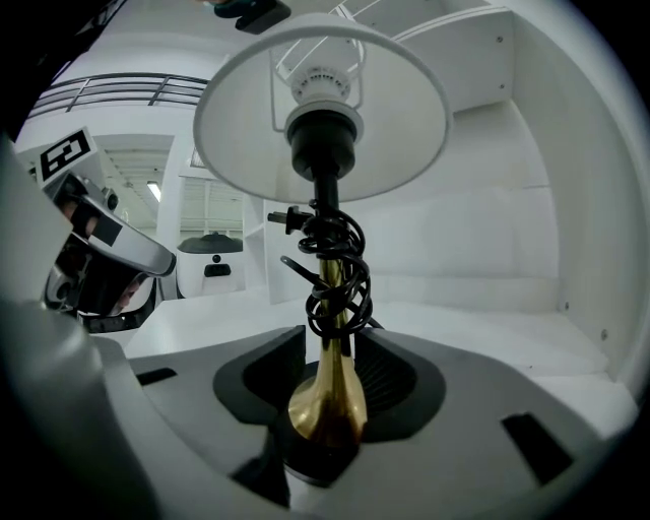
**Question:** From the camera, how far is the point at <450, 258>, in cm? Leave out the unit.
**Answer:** 30.3

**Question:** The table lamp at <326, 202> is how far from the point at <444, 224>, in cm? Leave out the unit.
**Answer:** 35.0

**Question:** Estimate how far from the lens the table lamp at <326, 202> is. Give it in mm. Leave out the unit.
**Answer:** 103

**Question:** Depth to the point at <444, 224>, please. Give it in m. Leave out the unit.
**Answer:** 0.310

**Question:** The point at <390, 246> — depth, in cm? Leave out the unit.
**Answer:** 42.1

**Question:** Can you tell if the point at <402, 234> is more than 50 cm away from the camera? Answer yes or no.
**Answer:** no

